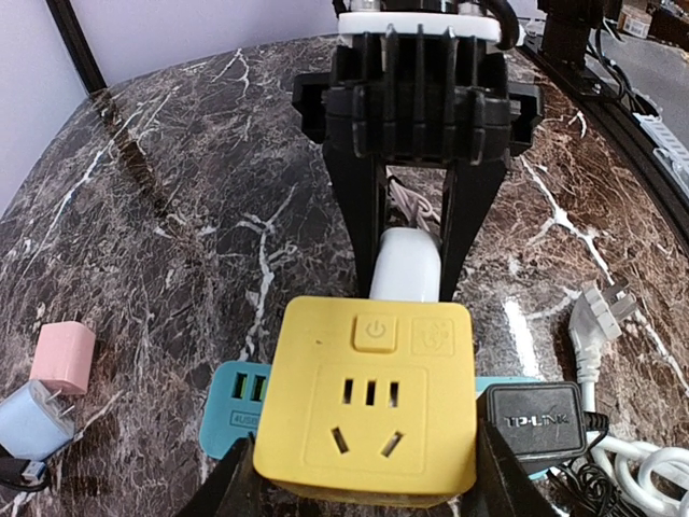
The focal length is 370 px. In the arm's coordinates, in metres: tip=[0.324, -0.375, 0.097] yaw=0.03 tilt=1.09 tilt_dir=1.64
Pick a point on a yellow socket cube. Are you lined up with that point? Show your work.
Yellow socket cube: at (366, 404)
Where the gripper would land if lowered straight down: (344, 456)
Gap right in the image ≈ 0.007 m
Gap up in the image ≈ 0.014 m
Image right, in the arm's axes = (cos(yaw), sin(yaw)) = (cos(0.03), sin(0.03)) = (1.000, 0.030)
Image up, in the arm's axes = (-sin(yaw), cos(yaw)) = (-0.030, 1.000)
Move = gap right × image right + gap up × image up = 0.007 × (1.000, 0.030) + 0.014 × (-0.030, 1.000) = (0.007, 0.014) m
Target = tip + move = (0.324, -0.375) + (0.007, 0.014) = (0.331, -0.361) m
Length of the move = √(0.007² + 0.014²) = 0.016 m
Lined up (within 0.02 m)? 0.016 < 0.02, so yes
